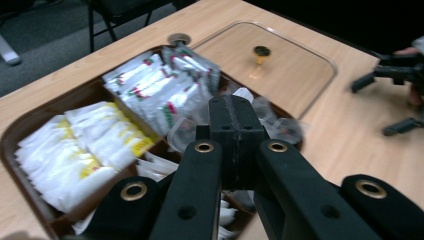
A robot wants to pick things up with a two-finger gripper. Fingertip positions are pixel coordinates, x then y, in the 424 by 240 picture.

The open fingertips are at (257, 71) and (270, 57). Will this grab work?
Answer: Yes

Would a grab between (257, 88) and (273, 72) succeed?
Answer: No

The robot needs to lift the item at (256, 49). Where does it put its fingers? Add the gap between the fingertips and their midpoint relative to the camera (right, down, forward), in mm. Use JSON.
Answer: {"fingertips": [[243, 58], [275, 65]], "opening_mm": 62, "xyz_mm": [89, -111, 412]}

